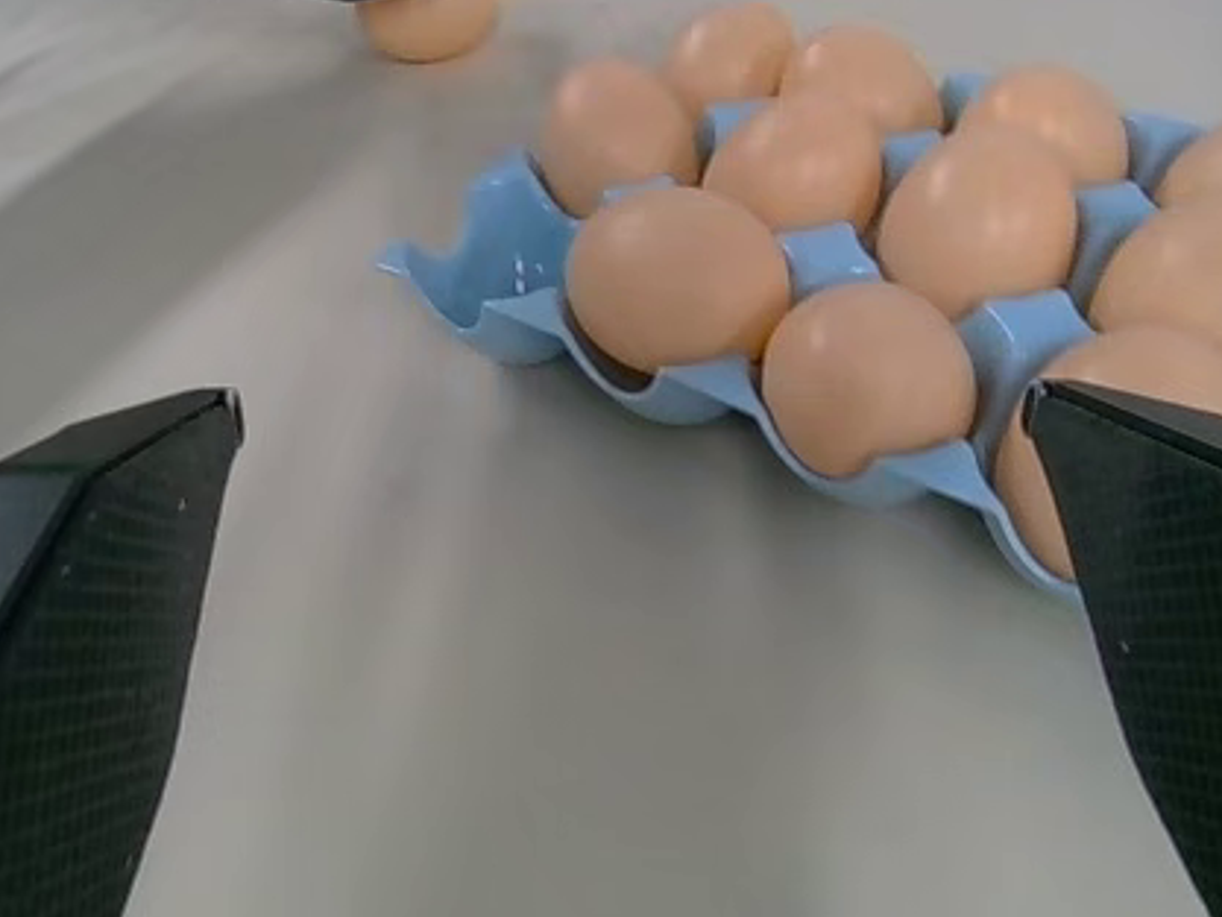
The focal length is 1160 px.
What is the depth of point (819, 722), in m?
0.210
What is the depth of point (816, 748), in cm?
20.5
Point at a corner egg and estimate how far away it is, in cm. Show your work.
Position in the image: (613, 127)
Edges: (534, 155), (680, 110)
Apparent span = √((680 − 534)² + (155 − 110)²) = 153 px
True span ≈ 3.8 cm
Depth = focal length × true span / apparent span = 1160 × 3.8 / 153 = 28.8 cm
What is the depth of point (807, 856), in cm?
18.9
